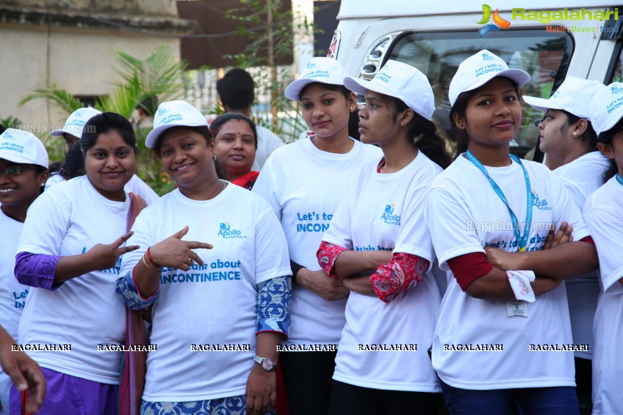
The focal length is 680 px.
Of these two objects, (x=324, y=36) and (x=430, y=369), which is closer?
(x=430, y=369)

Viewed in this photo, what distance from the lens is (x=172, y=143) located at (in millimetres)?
3428

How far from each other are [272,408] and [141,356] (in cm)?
69

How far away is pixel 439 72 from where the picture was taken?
4.88 meters

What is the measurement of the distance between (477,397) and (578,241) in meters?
0.80

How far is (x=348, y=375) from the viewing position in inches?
123

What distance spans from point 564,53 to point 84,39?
994 centimetres

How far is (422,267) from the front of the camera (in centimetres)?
300

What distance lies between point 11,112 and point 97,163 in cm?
908

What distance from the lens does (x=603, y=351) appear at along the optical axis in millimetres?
2932

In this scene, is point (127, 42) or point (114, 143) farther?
point (127, 42)

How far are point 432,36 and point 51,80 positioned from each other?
29.9ft

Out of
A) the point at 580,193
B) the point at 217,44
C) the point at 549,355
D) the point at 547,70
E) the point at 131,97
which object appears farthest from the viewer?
the point at 217,44

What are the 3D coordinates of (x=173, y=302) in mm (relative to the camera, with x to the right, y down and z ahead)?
(-660, 455, 3254)

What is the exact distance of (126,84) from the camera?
27.1ft

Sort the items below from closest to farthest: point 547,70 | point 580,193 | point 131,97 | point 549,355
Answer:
point 549,355
point 580,193
point 547,70
point 131,97

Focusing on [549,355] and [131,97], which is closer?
[549,355]

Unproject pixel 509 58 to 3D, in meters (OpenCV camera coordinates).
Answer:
(1.34, -1.01, 4.61)

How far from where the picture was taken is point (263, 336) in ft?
10.7

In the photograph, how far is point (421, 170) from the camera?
3199 mm

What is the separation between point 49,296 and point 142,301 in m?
0.57

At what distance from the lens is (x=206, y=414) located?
315cm

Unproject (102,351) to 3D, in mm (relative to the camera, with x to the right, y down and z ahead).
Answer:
(-1054, 727, 3439)
